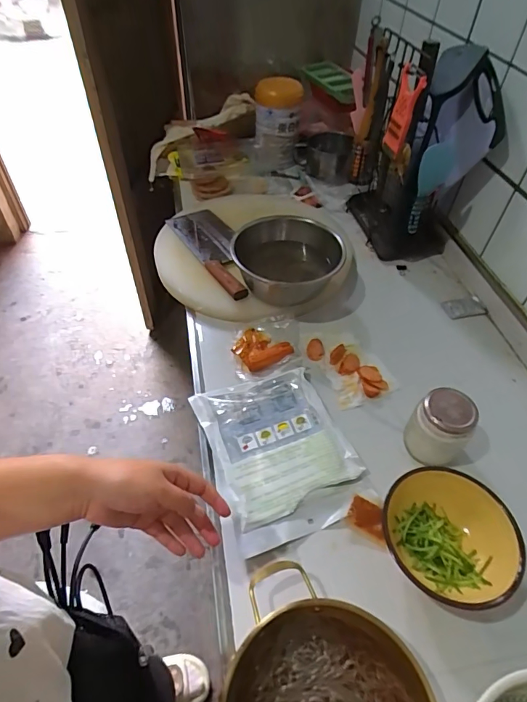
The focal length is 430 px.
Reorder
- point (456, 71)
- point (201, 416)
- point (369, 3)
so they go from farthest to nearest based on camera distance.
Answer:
point (369, 3) → point (456, 71) → point (201, 416)

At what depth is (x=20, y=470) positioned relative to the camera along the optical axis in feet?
1.29

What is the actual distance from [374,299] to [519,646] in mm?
644

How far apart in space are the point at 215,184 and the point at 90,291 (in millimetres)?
1269

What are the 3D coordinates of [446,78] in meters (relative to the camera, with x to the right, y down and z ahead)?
(0.356, -0.532, 0.837)

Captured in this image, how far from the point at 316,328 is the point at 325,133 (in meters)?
0.71

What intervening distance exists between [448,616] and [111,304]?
201.2 centimetres

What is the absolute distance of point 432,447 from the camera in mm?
639

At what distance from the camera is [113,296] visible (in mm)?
2181

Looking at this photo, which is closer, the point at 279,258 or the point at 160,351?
the point at 279,258

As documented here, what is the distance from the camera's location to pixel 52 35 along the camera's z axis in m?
2.20

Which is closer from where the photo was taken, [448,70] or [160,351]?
[448,70]

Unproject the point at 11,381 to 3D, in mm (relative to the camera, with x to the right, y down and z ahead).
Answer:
(-1112, 136, 1891)

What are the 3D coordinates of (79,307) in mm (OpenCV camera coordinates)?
(-939, -220, 2190)

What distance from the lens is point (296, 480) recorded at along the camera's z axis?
25.20 inches

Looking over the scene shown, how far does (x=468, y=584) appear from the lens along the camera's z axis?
0.54 meters

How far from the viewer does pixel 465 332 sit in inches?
34.48

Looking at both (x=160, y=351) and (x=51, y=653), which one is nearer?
(x=51, y=653)

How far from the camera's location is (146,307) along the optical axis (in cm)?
207.8

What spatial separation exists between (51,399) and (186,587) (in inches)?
38.95

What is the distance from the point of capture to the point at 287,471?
2.127 ft

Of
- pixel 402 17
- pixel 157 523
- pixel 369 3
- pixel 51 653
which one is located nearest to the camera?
pixel 51 653

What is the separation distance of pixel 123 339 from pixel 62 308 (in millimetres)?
360
